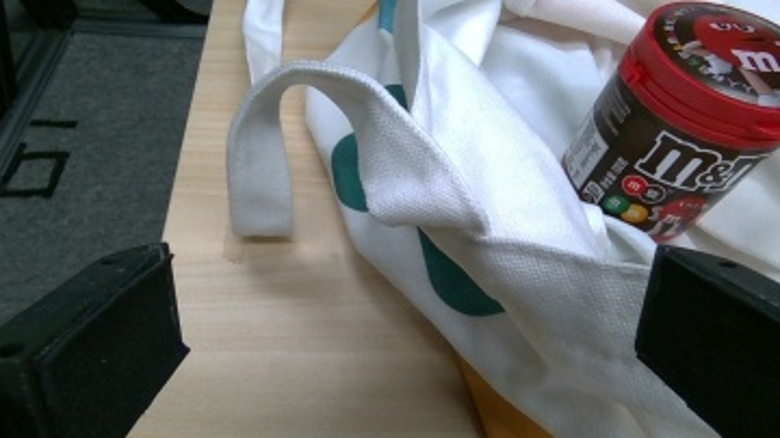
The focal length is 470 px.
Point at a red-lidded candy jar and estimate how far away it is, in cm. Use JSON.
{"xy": [690, 120], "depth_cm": 15.9}
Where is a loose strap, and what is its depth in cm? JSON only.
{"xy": [261, 152], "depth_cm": 17.2}
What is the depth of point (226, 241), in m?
0.21
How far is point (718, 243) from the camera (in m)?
0.21
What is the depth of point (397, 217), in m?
0.12
